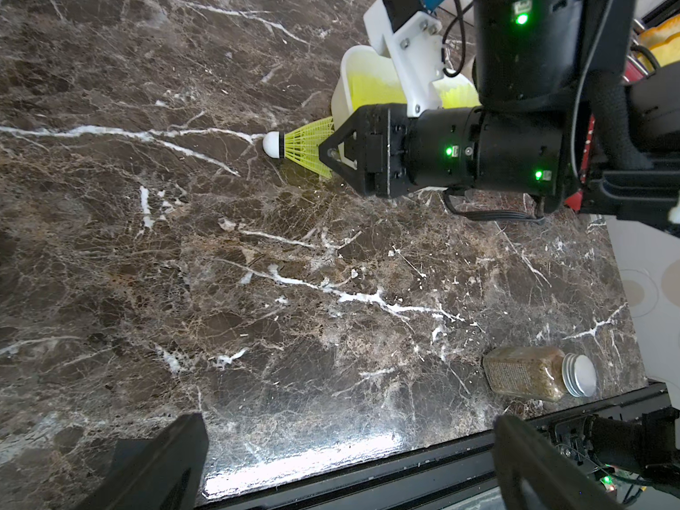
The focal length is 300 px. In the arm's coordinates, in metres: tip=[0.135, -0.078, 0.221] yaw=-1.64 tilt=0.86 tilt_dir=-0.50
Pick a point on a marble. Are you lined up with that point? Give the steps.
Marble: pixel (154, 275)
Where the gripper would land if lowered vertically: (249, 379)
Offset right in the picture ≈ -0.089 m
Offset up in the picture ≈ 0.087 m
Picture right, in the arm's axes = (cos(yaw), sin(yaw)) = (cos(-1.64), sin(-1.64)) = (-0.069, -0.998)
Picture up, in the arm's axes = (-sin(yaw), cos(yaw)) = (0.998, -0.069)
Move = offset right × picture right + offset up × picture up = -0.089 × (-0.069, -0.998) + 0.087 × (0.998, -0.069) = (0.093, 0.083) m
Goal = tip + move = (0.135, -0.078) + (0.093, 0.083) = (0.228, 0.005) m
Distance to move = √(0.093² + 0.083²) = 0.125 m
Lined up (within 0.02 m)? 0.125 ≥ 0.02, so no
